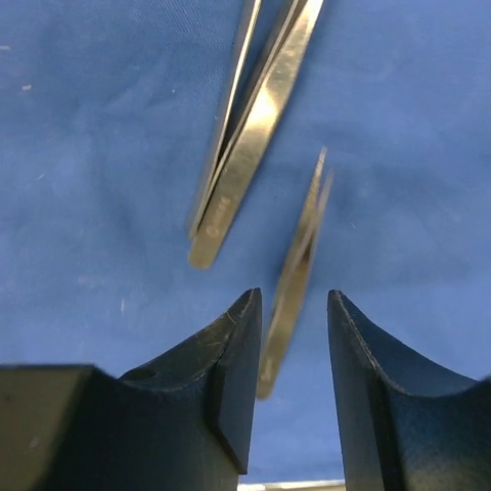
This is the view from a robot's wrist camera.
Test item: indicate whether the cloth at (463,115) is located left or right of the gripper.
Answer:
right
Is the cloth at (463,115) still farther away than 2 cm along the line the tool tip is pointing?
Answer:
yes
